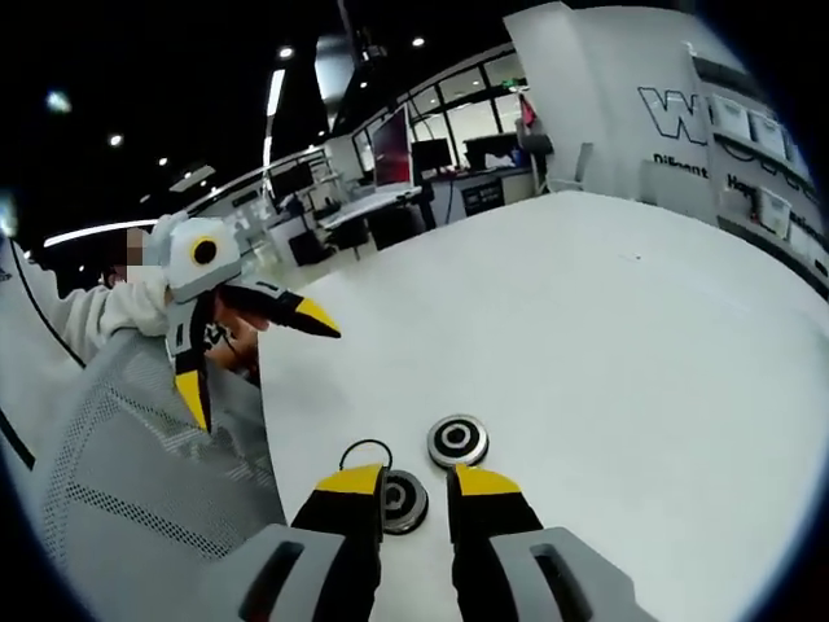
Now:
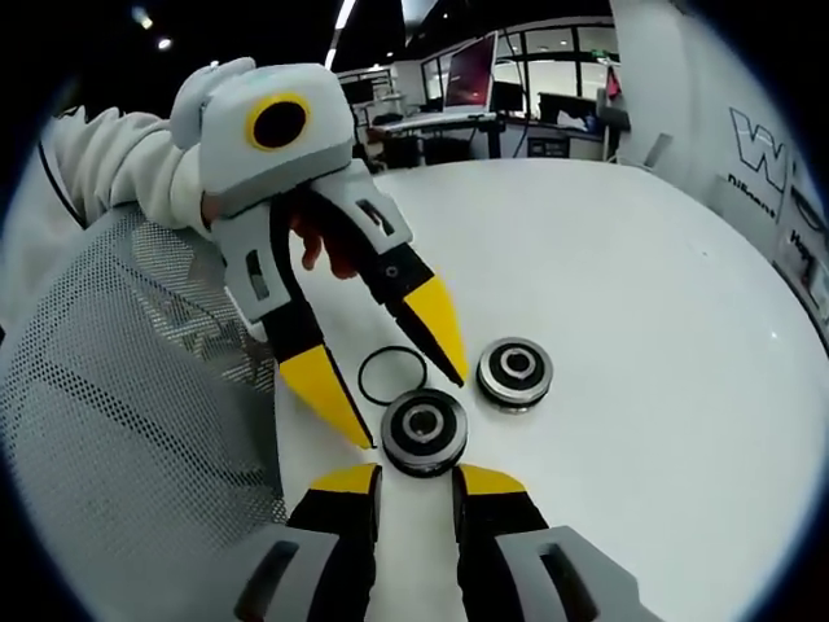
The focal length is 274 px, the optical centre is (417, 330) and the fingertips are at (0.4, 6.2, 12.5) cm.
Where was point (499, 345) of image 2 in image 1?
[441, 424]
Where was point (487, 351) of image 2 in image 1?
[432, 431]
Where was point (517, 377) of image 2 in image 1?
[458, 447]
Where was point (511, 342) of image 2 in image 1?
[450, 420]
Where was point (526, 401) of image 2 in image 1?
[470, 462]
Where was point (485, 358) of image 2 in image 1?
[431, 437]
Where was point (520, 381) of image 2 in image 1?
[461, 450]
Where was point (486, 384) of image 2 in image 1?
[435, 458]
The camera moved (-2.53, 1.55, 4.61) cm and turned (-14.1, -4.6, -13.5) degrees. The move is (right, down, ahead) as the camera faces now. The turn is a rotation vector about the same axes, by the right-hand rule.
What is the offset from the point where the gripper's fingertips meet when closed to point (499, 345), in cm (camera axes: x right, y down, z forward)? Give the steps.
In image 1: (441, 424)
Lens distortion: small
With the camera's turn undone = (441, 424) rotated by (14.1, 4.6, 13.5) degrees = (447, 359)
Disparity in x = 447 − 499 = -52 px
Pixels from centre = 447 − 417 = 30 px
Depth = (focal length × move right − pixels from centre × move ahead) / disparity = (274 × (-2.53) − 30 × 4.61) / (-52) = (-693.22 − 138.3) / (-52) = -831.52 / (-52) = 16.0 cm
Right of the camera = (x − centre x) × depth / focal length = (499 − 417) × 16.0 / 274 = 4.8 cm
Down from the camera = (y − centre y) × depth / focal length = (345 − 330) × 16.0 / 274 = 0.9 cm
From the fingertips = (right, down, depth) − fingertips = (4.8, 0.9, 16.0) − (0.4, 6.2, 12.5) = (4.4, -5.3, 3.5) cm
If I closed now, would that point be between the fingertips? no
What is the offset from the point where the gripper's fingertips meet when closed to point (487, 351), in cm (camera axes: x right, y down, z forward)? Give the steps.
In image 1: (432, 431)
Lens distortion: small
With the camera's turn undone = (432, 431) rotated by (14.1, 4.6, 13.5) degrees = (437, 363)
Disparity in x = 437 − 487 = -50 px
Pixels from centre = 437 − 417 = 20 px
Depth = (focal length × move right − pixels from centre × move ahead) / disparity = (274 × (-2.53) − 20 × 4.61) / (-50) = (-693.22 − 92.2) / (-50) = -785.42 / (-50) = 15.7 cm
Right of the camera = (x − centre x) × depth / focal length = (487 − 417) × 15.7 / 274 = 4.0 cm
Down from the camera = (y − centre y) × depth / focal length = (351 − 330) × 15.7 / 274 = 1.2 cm
From the fingertips = (right, down, depth) − fingertips = (4.0, 1.2, 15.7) − (0.4, 6.2, 12.5) = (3.6, -5.0, 3.2) cm
If I closed now, would that point be between the fingertips? no
